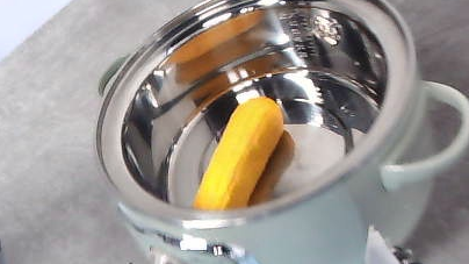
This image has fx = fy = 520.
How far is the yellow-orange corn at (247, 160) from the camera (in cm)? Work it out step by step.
True span: about 4.4 cm
Opposite edges: (217, 145), (265, 169)
Span in pixels = sqrt((265 - 217)^2 + (169 - 145)^2) = 54 px
Depth = focal length * true span / span in pixels = 520 * 4.4 / 54 = 42.4 cm
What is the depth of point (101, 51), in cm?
74.0
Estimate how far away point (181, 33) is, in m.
0.454
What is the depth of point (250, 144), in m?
0.415
